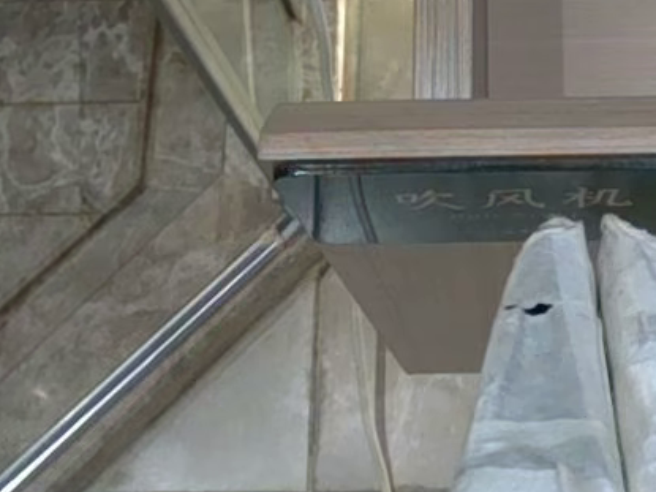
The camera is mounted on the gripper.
From this vantage point, how far off is the spot at x=260, y=18?
a) 8.9 in b) 18.1 in c) 25.8 in d) 12.7 in
Answer: c
Can you tell how far the dark label plate @ x=437, y=201 is from the camera?
a) 8.9 in b) 5.6 in
Answer: a
The spot at x=435, y=70 nearer to the lens than the spot at x=231, y=155?
a) No b) Yes
Answer: b
In terms of depth, which comes first from the camera: the spot at x=383, y=215 or the spot at x=302, y=75?
a) the spot at x=383, y=215 b) the spot at x=302, y=75
Answer: a
I want to know how far the spot at x=24, y=231 is from the camera.
a) 27.4 in b) 53.9 in
Answer: a
What depth does the camera see the spot at x=541, y=157 at?
a) 16.7 in b) 5.7 in c) 11.7 in d) 8.2 in
Answer: d
What's the length of the vector from the spot at x=541, y=157 to the dark label plate @ x=437, y=201?
a) 0.7 in b) 1.1 in
Answer: b
